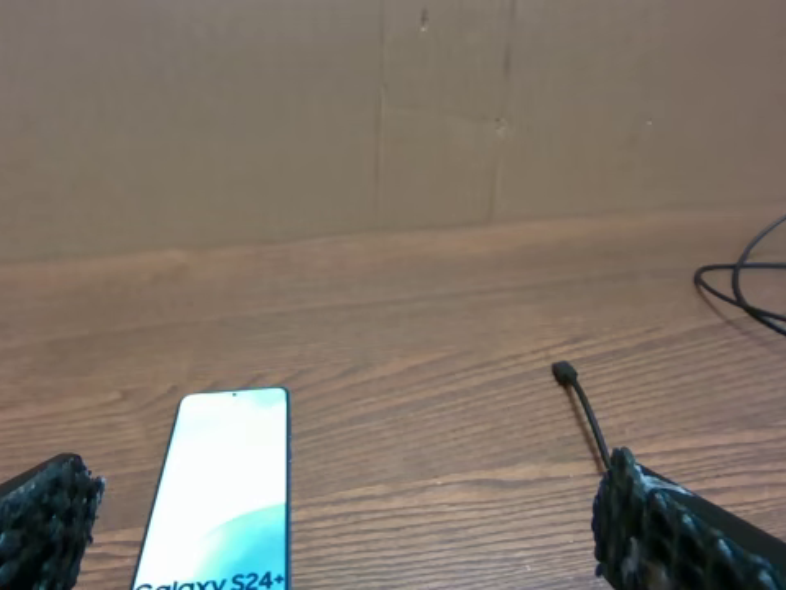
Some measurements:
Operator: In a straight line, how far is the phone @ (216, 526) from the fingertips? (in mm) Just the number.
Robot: 213
